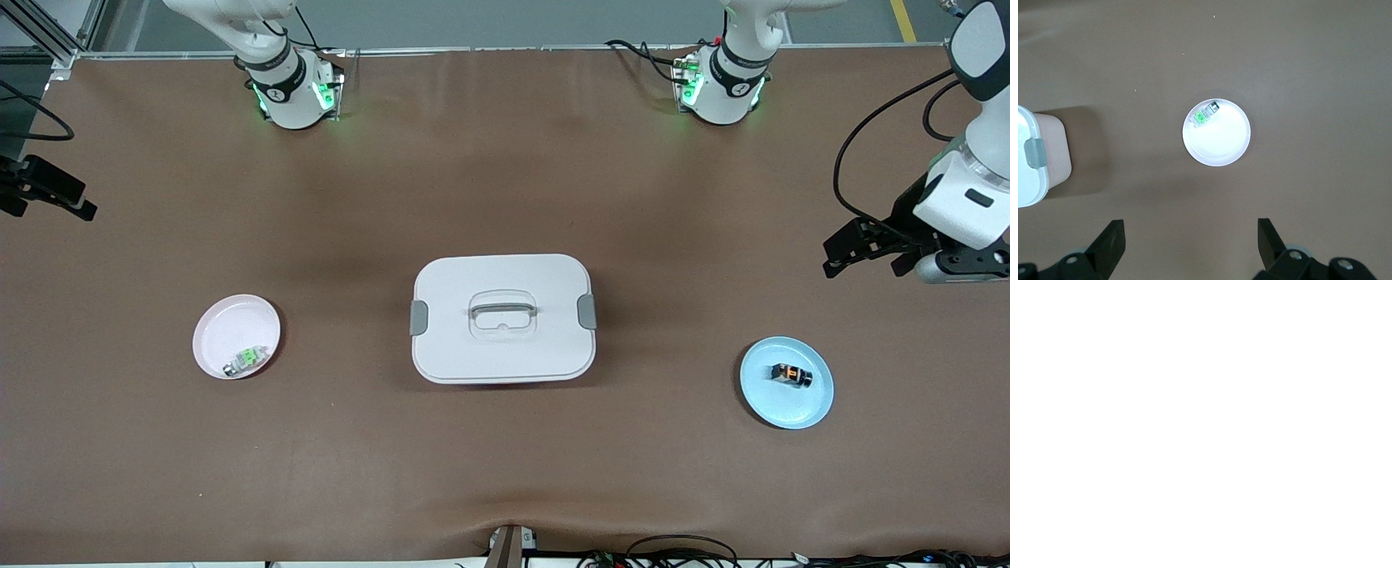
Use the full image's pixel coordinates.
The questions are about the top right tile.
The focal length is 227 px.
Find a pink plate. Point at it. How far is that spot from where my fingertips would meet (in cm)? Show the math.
Where the fingertips would meet: at (1191, 222), depth ≈ 16.4 cm
Pink plate: at (1222, 148), depth ≈ 63.4 cm
Forward = object depth - fingertip depth = 63.4 - 16.4 = 47.0 cm
Right of the fingertips ≈ 5.5 cm
Down from the fingertips ≈ -3.7 cm
Straight-line distance = √(forward² + right² + down²) = √(47.0² + 5.5² + (-3.7)²) = 47.5 cm
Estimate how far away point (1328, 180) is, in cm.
63.3
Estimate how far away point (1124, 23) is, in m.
0.61
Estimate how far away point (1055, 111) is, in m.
0.65
